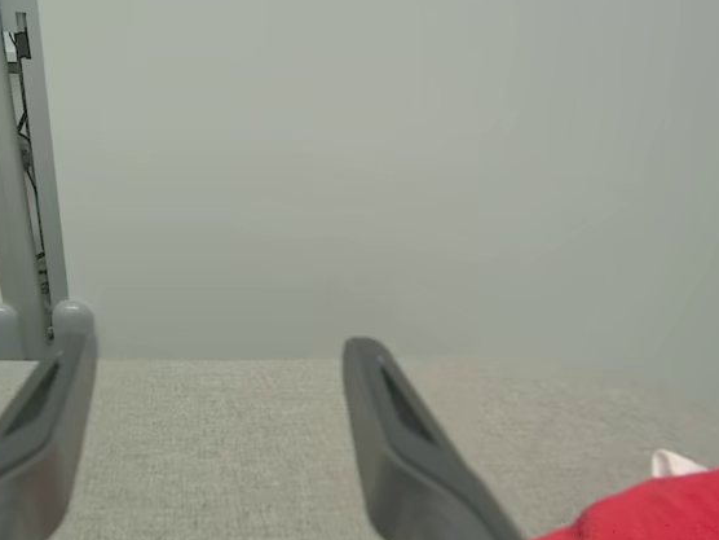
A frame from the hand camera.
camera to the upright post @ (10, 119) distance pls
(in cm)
Depth: 50.4 cm.
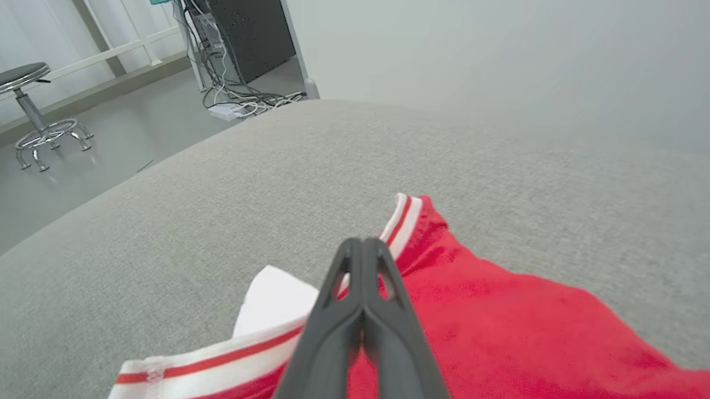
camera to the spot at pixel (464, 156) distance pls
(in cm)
Depth: 32.3 cm.
